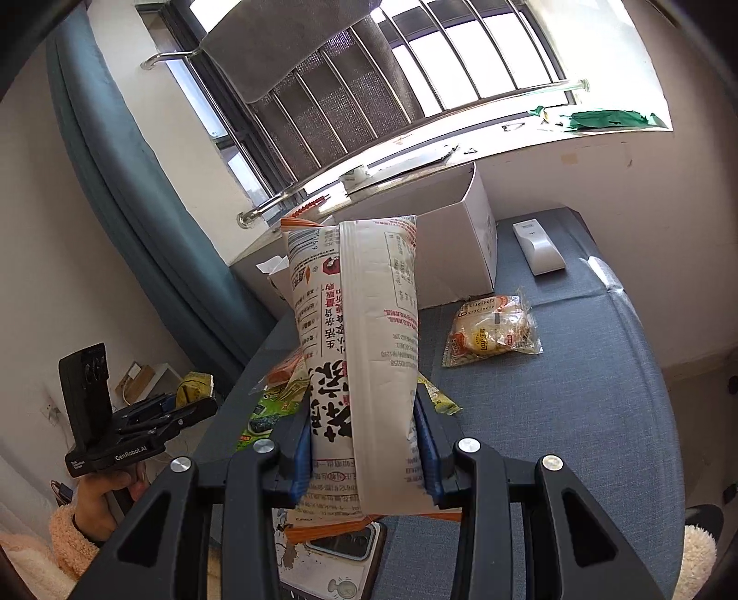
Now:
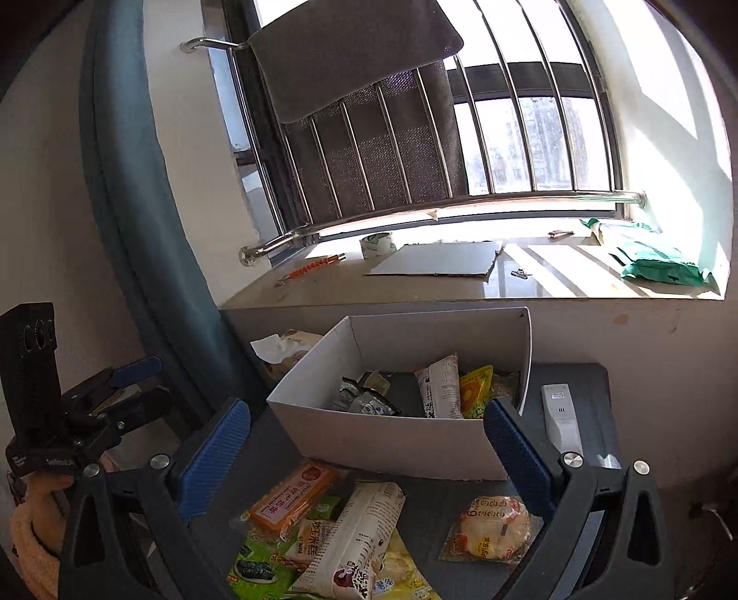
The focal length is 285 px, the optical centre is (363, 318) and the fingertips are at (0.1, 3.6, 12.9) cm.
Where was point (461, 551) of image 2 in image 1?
[462, 350]
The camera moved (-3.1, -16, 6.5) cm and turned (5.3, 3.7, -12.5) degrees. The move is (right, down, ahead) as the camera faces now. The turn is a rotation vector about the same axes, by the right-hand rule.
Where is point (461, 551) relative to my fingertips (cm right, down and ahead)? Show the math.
Same point in image 1: (462, 350)
Lens distortion: too large to triangulate
Estimated depth ≈ 20.1 cm
Right of the camera ≈ 9.9 cm
Down from the camera ≈ 23.4 cm
Offset = (right, down, depth) - fingertips = (9.9, 23.4, 20.1) - (0.1, 3.6, 12.9) = (9.8, 19.8, 7.2) cm
Between the fingers? no
